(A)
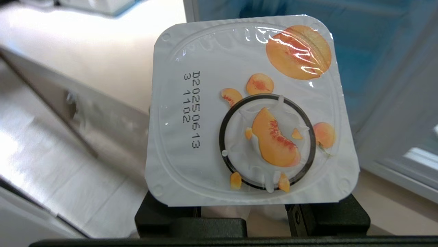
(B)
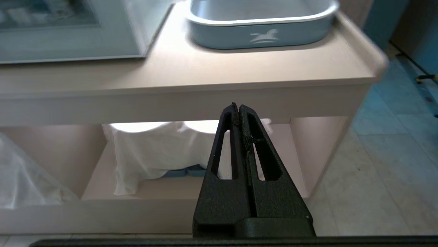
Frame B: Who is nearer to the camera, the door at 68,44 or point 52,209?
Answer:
The door at 68,44 is closest.
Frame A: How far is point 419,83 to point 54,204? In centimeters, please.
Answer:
Around 169.2 centimetres.
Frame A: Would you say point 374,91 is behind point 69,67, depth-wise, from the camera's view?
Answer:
nope
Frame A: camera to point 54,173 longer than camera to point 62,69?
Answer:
yep
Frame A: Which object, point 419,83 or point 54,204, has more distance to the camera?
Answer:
It would be point 54,204.
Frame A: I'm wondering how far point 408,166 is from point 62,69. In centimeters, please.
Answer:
84.8 centimetres or so.
